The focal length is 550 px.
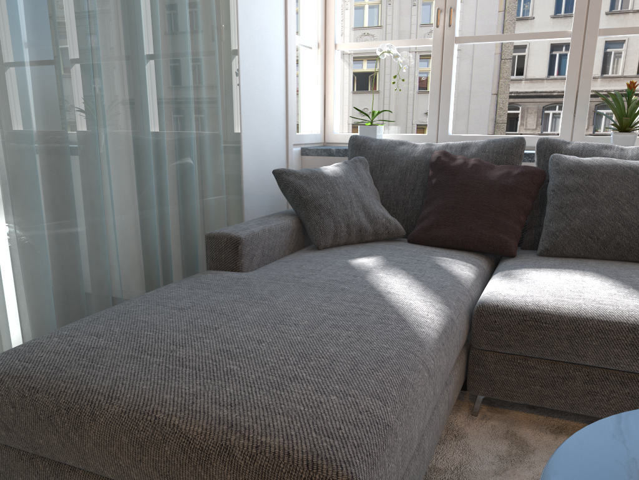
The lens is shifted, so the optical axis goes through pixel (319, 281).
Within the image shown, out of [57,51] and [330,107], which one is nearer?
[57,51]

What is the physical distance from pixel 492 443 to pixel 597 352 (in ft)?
1.32

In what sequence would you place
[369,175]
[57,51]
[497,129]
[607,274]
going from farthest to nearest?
[497,129] > [369,175] > [607,274] > [57,51]

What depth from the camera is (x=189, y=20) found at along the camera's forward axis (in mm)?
2102

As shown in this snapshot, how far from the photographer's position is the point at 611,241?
2063 mm

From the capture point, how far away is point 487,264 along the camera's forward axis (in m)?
2.20

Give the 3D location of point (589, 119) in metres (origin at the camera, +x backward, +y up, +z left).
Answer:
(-50.88, 14.90, -24.88)

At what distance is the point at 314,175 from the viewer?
93.3 inches

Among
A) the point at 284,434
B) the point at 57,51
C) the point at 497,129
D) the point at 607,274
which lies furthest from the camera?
the point at 497,129

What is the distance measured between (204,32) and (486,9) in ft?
193

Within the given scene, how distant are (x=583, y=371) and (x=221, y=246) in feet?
4.06

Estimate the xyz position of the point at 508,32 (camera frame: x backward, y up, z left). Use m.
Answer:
(-52.27, 23.58, -17.88)

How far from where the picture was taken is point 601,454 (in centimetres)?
80

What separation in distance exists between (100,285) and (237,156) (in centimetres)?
96

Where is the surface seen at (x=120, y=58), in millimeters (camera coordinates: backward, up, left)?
(-1807, 729, 653)

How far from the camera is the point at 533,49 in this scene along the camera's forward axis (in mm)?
52367

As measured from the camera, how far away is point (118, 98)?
5.98 ft

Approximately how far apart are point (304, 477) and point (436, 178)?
1779 mm

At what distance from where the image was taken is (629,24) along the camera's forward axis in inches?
1868

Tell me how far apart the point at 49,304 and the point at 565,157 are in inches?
78.0

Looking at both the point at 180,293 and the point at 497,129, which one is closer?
the point at 180,293

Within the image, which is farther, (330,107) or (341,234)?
(330,107)

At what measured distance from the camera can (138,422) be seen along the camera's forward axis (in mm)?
1020
